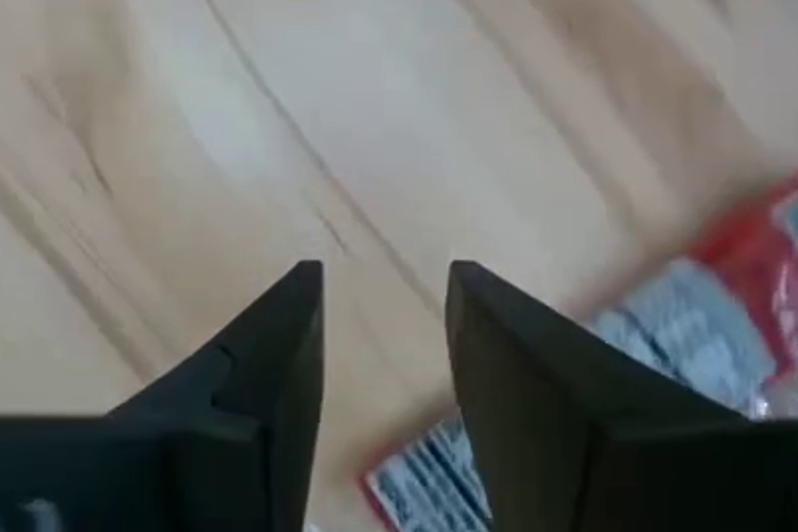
side shift to align with the popcorn bag located at (771, 318) (inches; count right as positive): 4.2
lens-to-popcorn bag located at (771, 318) distance (inches): 6.6
Wrist-cam up/down from the gripper's centerline toward the popcorn bag located at (771, 318): down
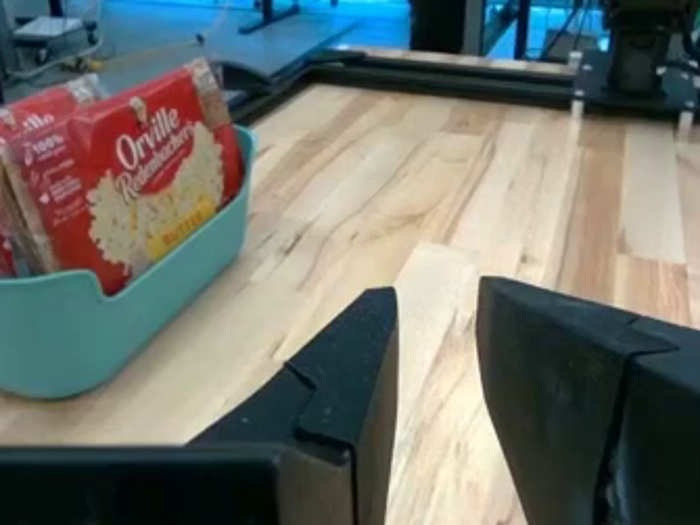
side shift to align with the basket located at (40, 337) (inches; count right as positive): -6.2
lens-to-basket distance (inches): 11.8
Wrist-cam up/down from the gripper's centerline toward the basket: down
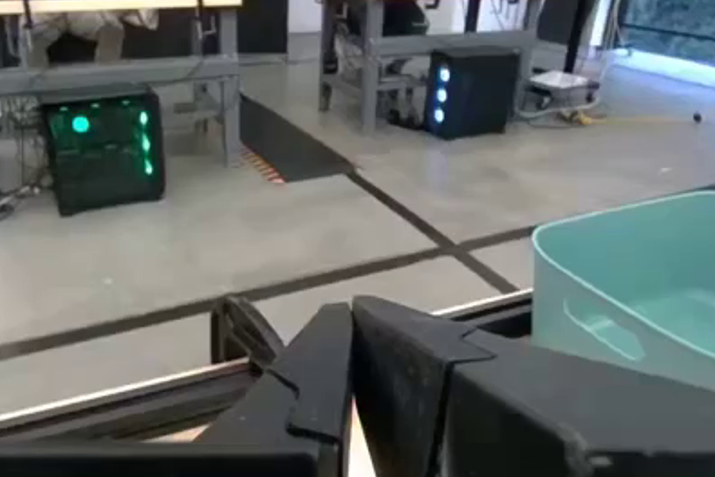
side shift to align with the basket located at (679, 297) (inches; use signs: + is right): 10.4
lens-to-basket distance (inches): 16.3
